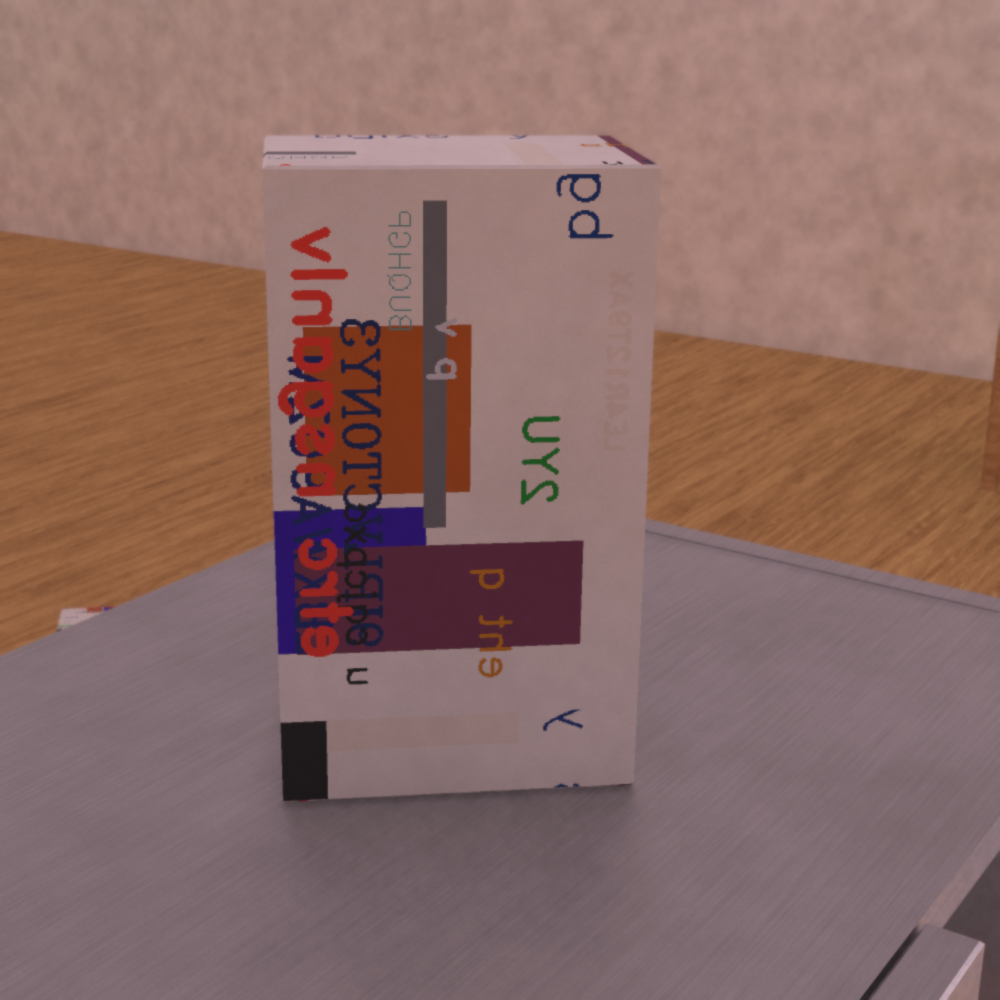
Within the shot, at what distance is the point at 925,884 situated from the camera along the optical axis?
0.393 metres

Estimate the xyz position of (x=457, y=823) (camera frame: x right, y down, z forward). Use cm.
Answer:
(-1.1, 8.2, 41.7)

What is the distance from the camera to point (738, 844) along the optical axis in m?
0.409

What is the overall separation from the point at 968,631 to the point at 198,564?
189.8cm

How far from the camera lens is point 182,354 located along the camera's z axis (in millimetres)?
3507

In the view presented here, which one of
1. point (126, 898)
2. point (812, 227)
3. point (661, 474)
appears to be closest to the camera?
point (126, 898)

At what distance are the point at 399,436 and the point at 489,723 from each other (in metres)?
0.081

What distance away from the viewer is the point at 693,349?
3613mm

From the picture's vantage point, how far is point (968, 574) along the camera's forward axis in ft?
7.704

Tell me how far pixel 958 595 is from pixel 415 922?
0.268 metres

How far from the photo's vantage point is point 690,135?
3611 mm

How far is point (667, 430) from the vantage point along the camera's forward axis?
3015mm

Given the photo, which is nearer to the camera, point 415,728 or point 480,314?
point 480,314

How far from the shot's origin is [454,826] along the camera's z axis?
41.6 centimetres

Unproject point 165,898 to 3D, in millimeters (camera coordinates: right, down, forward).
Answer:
(-78, 93, 383)

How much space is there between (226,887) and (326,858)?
26 mm

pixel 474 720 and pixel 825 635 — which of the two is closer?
pixel 474 720
